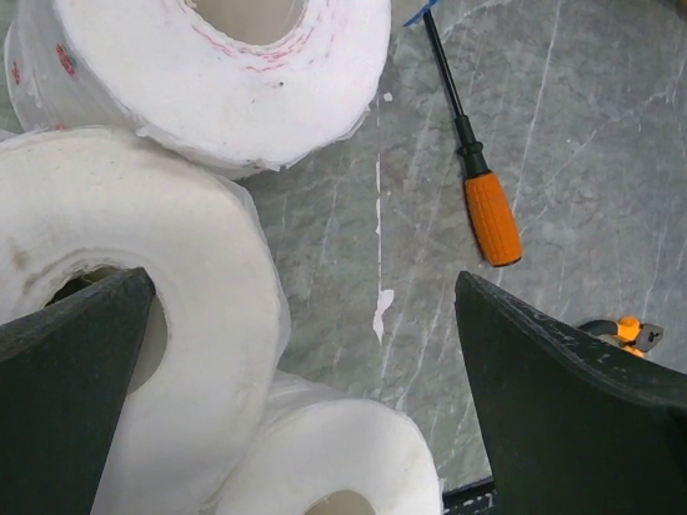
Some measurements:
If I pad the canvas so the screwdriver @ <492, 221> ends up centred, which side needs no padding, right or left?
left
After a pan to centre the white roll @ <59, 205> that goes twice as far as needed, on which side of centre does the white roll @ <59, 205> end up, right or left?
right
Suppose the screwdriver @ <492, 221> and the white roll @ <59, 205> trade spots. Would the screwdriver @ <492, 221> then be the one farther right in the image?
no
